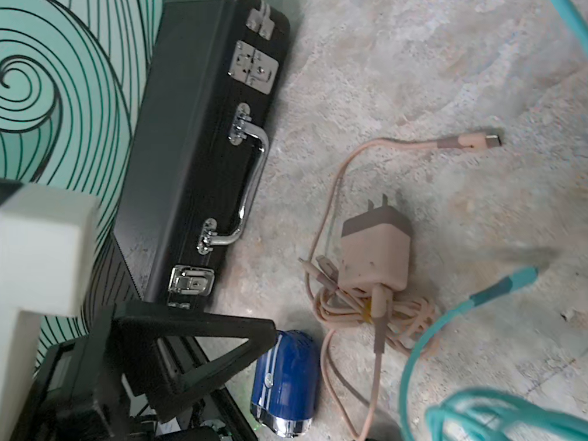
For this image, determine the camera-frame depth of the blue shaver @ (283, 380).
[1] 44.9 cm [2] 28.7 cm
2
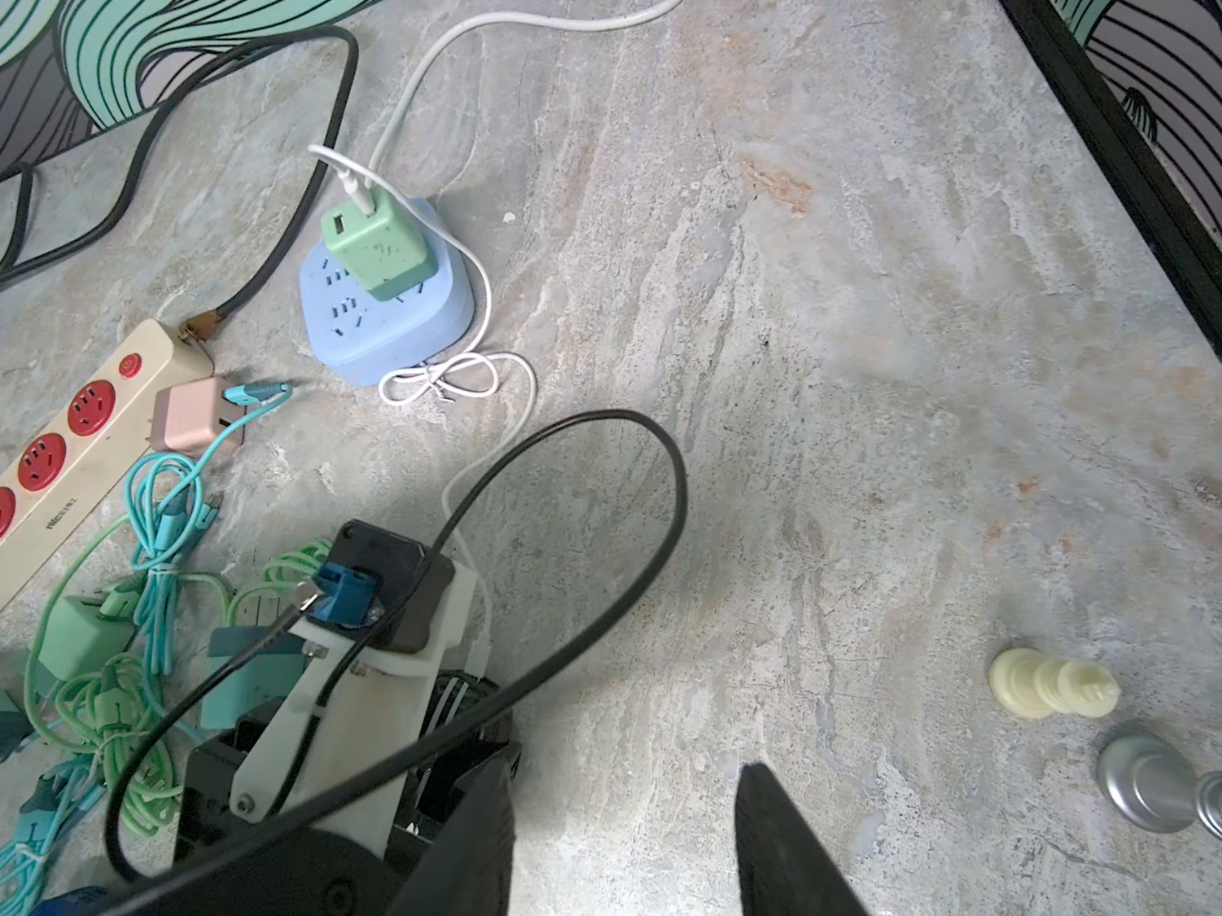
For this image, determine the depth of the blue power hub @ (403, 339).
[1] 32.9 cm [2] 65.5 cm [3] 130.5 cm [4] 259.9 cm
1
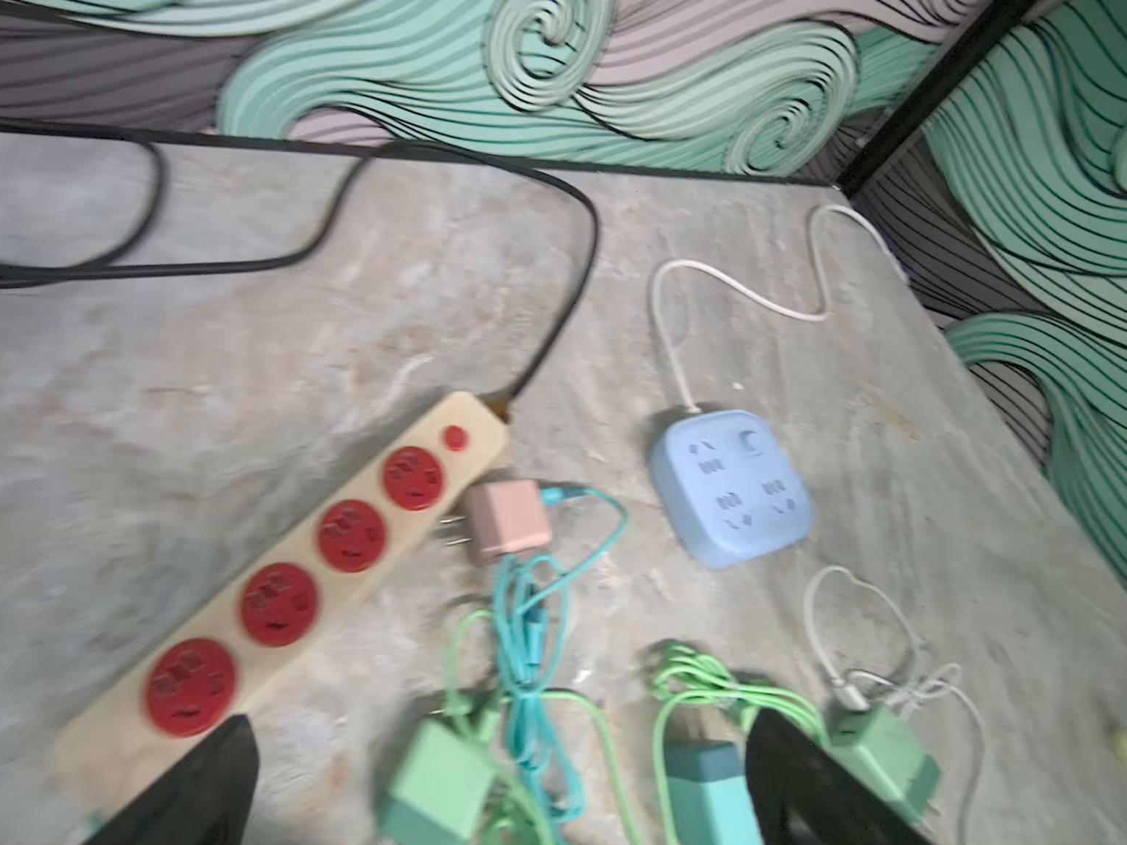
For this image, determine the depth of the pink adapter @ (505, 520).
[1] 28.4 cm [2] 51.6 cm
1
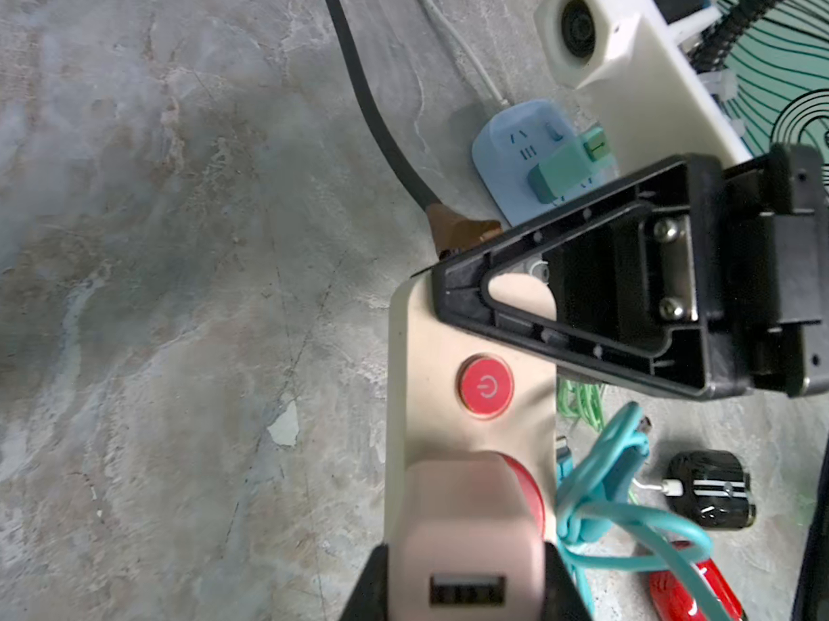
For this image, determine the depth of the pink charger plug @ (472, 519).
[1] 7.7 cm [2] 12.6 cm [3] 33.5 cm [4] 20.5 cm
1
